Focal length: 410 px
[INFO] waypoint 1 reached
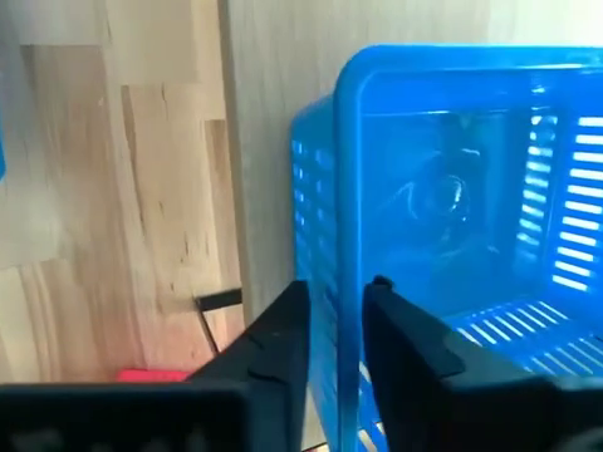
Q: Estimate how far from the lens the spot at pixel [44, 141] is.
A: 0.224 meters
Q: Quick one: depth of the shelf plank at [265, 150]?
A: 0.125 meters
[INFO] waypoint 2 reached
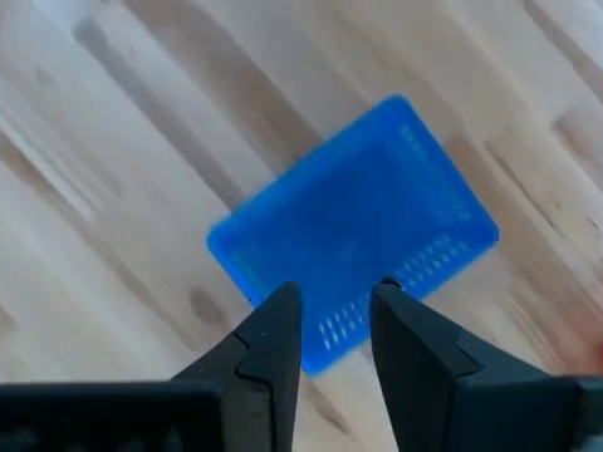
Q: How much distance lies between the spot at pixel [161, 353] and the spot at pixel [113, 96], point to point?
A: 0.200 meters
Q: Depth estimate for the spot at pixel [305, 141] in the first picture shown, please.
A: 0.113 meters
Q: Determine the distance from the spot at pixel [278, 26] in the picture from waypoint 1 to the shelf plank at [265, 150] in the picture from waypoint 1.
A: 0.035 meters
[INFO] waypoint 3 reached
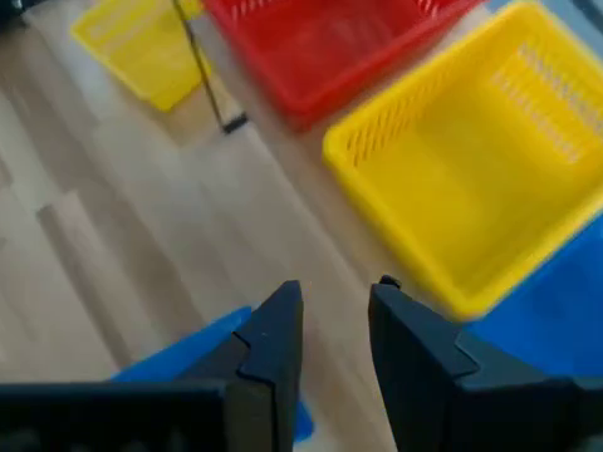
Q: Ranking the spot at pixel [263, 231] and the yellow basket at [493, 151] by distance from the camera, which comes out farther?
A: The spot at pixel [263, 231]
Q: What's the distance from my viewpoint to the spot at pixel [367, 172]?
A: 0.257 meters
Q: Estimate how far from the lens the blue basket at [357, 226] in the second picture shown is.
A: 0.312 meters
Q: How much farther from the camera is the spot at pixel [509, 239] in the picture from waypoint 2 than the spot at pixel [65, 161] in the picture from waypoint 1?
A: 0.085 meters
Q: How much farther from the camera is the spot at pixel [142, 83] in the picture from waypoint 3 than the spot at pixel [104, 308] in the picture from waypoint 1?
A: 0.178 meters
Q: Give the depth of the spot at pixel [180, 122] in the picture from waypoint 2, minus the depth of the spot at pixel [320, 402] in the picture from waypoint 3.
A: -0.065 meters
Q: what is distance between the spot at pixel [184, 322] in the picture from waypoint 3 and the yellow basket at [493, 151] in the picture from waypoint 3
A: 0.296 meters
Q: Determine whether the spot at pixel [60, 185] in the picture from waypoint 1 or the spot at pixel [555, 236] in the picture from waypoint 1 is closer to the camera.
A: The spot at pixel [555, 236] in the picture from waypoint 1
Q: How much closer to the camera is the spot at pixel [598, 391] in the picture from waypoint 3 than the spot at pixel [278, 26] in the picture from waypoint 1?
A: 0.080 meters
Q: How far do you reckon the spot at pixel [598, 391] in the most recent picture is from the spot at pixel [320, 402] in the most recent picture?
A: 0.366 meters
